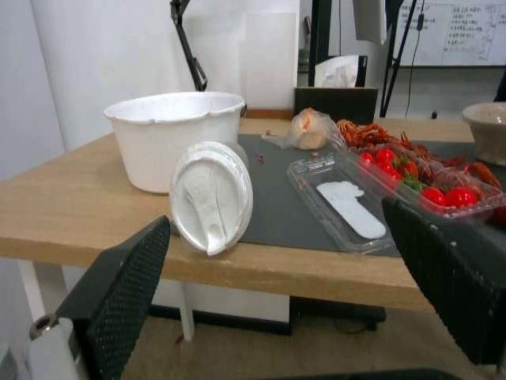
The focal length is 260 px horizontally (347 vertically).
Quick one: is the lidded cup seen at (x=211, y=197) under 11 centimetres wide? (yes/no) yes
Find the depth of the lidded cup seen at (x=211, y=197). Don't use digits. twenty-six centimetres
